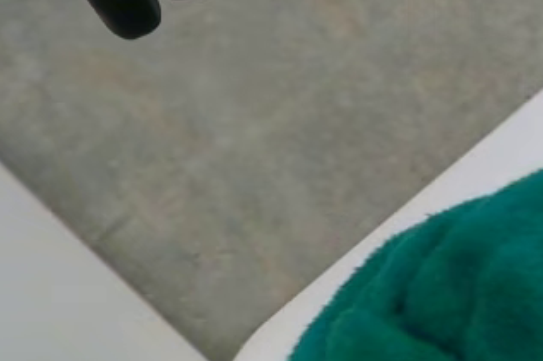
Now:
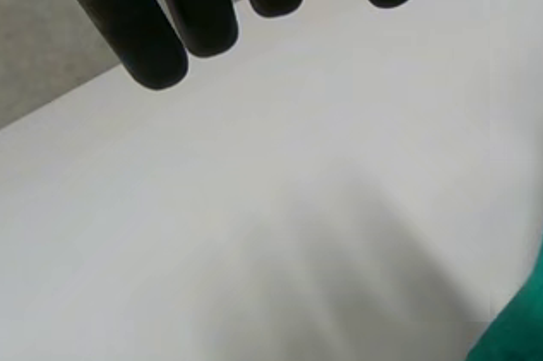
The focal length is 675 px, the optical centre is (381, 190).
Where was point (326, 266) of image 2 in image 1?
out of view
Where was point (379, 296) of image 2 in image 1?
out of view
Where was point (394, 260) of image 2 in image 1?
out of view
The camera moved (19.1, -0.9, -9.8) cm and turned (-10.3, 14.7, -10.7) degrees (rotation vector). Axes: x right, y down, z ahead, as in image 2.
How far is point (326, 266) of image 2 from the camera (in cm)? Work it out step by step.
Match in image 1: out of view, so can't triangulate
Depth ≈ 32.7 cm
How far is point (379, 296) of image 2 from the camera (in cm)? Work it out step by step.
Match in image 1: out of view, so can't triangulate
Depth ≈ 30.1 cm
